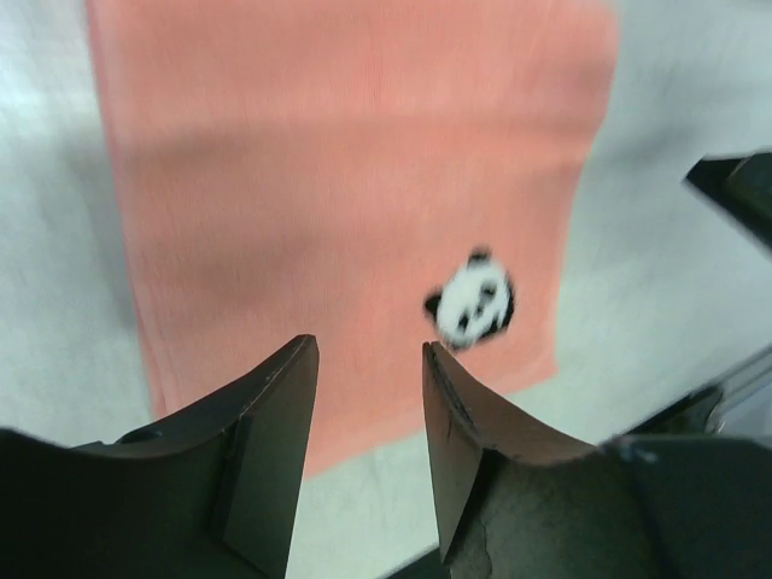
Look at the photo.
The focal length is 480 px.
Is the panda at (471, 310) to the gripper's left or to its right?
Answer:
right
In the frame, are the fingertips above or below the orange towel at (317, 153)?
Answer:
below
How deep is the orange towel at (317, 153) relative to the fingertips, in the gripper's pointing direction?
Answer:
0.105 m
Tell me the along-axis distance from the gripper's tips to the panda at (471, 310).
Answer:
0.097 m
